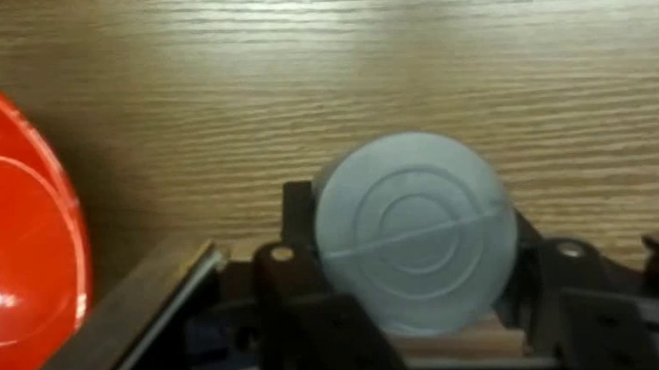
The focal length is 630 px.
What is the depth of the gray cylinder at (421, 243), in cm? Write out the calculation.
Real size ~ 4.4 cm
Endpoints: (370, 141), (464, 327)
Size in pixels = sqrt((464 - 370)**2 + (327 - 141)**2) = 208 px
Distance from the camera = focal length * real size / size in pixels = 630 * 4.4 / 208 = 13.3 cm
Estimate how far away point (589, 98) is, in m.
0.231
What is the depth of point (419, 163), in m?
0.138
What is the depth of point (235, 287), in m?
0.124
